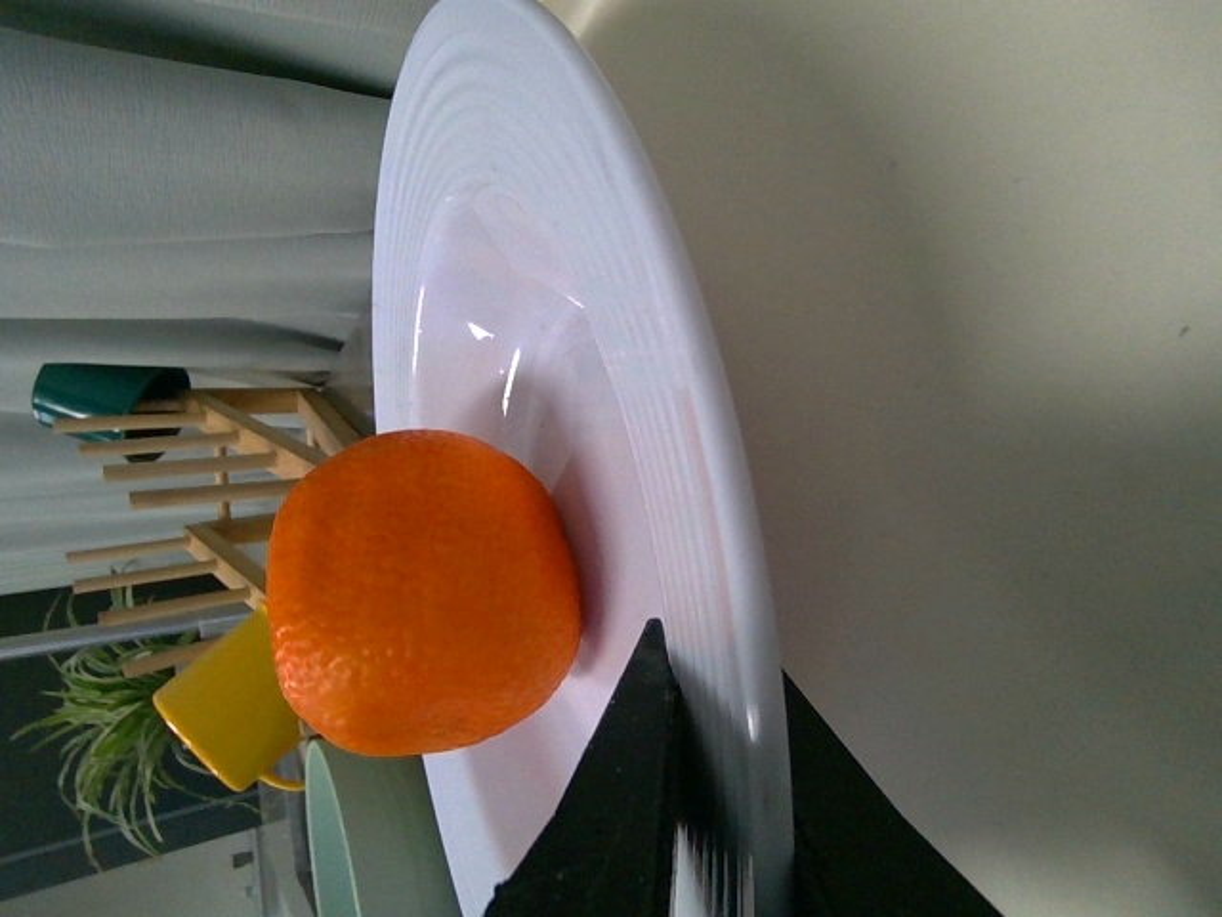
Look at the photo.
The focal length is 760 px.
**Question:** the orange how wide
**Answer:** Approximately 6.0 cm.

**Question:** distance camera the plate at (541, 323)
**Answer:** Approximately 17.1 cm.

